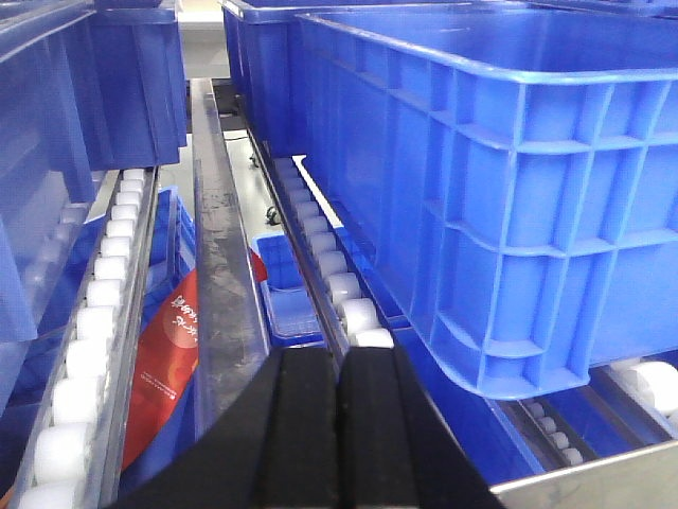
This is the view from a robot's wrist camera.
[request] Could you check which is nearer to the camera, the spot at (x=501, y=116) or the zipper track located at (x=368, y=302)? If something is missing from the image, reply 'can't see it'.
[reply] can't see it
[request] Give the pixel coordinates of a roller track. If something is missing from the image, reply 'can't see it'.
[reply] (x=95, y=340)
[request] Where along the depth axis is the spot at (x=137, y=273), counting from the camera? Report lengths in cm. A rough figure will do. Leave out the unit.
[reply] 43
[request] Find the red bag and give the pixel. If something is missing from the image, reply 'can't see it'.
[reply] (x=171, y=360)
